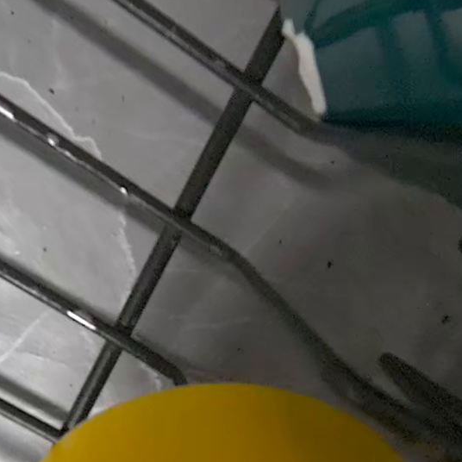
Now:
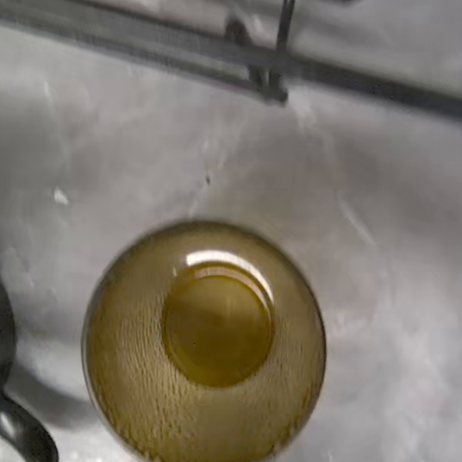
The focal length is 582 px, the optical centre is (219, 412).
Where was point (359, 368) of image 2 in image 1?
out of view
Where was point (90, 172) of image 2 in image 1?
out of view
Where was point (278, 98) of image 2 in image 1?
out of view
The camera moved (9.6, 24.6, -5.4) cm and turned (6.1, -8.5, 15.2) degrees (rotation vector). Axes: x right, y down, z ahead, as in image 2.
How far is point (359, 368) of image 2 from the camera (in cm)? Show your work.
Same point in image 1: out of view, so can't triangulate
Estimated depth ≈ 25.0 cm
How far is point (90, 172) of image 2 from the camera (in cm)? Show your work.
Same point in image 1: out of view, so can't triangulate
Estimated depth ≈ 23.7 cm
